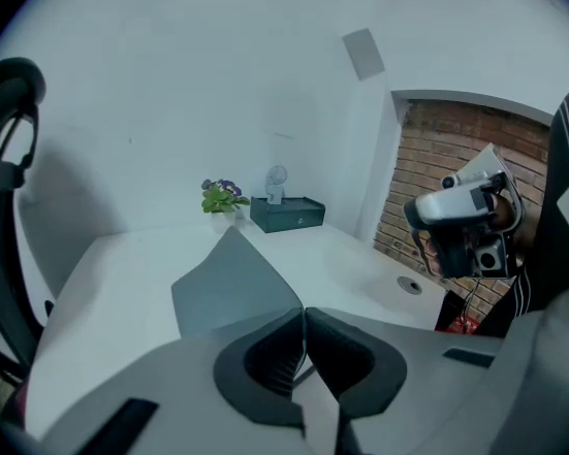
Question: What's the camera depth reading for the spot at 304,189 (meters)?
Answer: 0.632

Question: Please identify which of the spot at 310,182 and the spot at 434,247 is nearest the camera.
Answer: spot at 434,247

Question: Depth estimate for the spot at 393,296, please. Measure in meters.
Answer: 0.254

